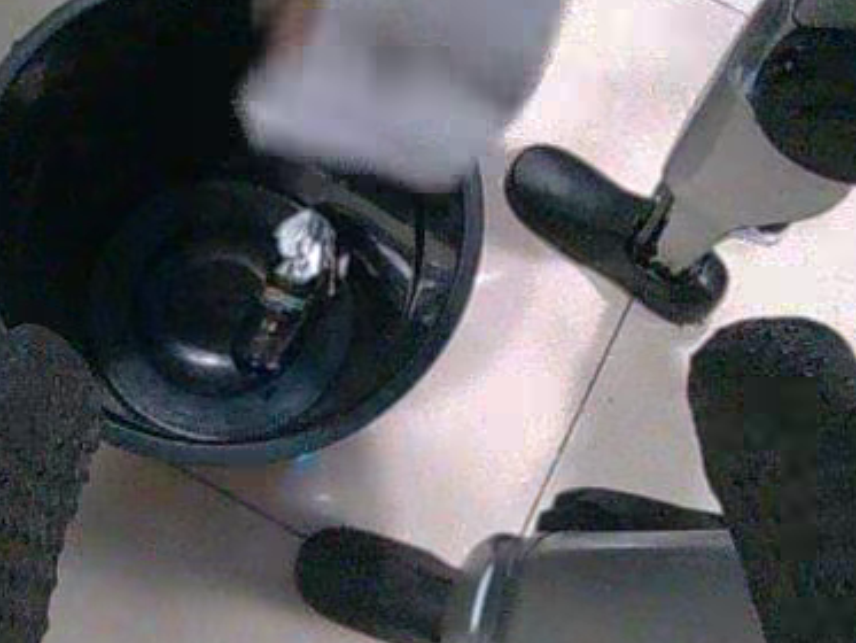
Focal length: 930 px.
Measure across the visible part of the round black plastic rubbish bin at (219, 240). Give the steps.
Real size ~ 25.9 cm
Edges: (26, 38), (381, 410)
Size in pixels = sqrt((381 - 26)**2 + (410 - 38)**2) = 514 px
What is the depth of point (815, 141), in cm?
41.5
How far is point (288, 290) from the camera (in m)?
0.686
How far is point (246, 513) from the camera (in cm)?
67.1
